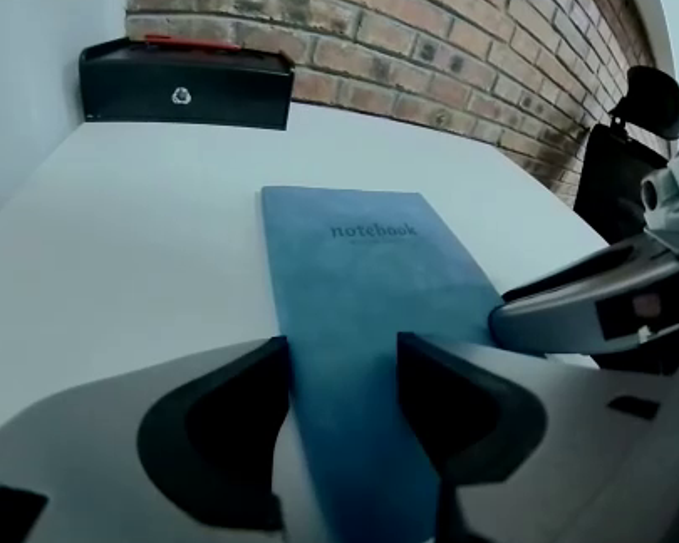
**Give me the depth of the surface at (148, 61). In cm, please.**
16.1 centimetres

**The surface at (240, 372) vs the surface at (339, 289): is the first one farther from the camera?**
no

**Range to the surface at (436, 44) in cm?**
33.0 centimetres

**The surface at (218, 334) closer than 5 centimetres to the lens?**
no

